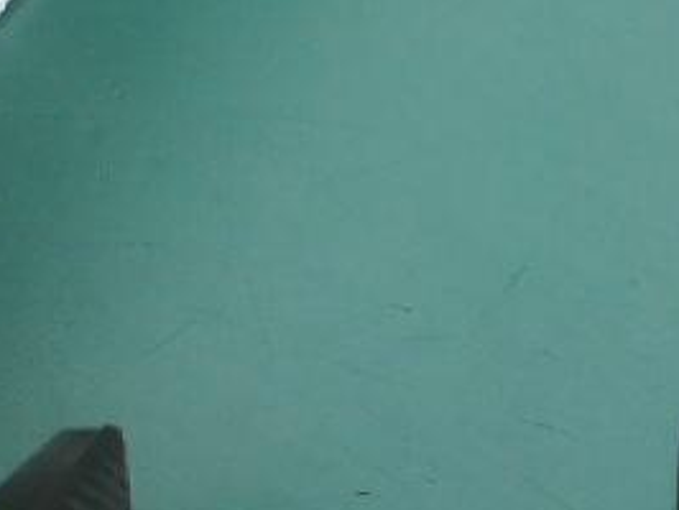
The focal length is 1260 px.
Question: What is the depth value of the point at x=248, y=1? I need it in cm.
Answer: 40.1 centimetres

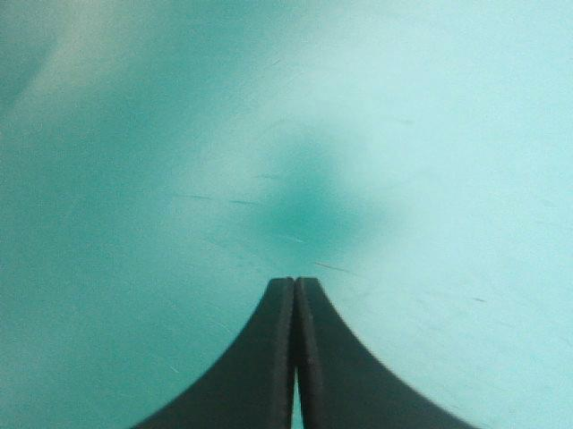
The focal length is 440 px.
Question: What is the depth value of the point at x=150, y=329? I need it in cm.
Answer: 22.3 centimetres

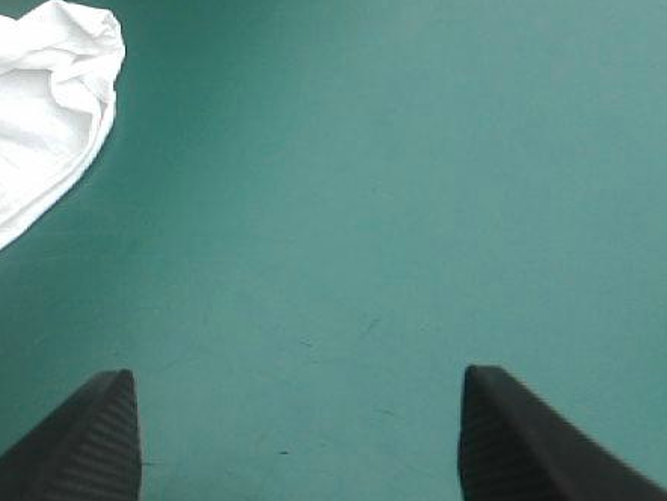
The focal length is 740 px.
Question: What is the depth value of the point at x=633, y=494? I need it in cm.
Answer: 8.4 centimetres

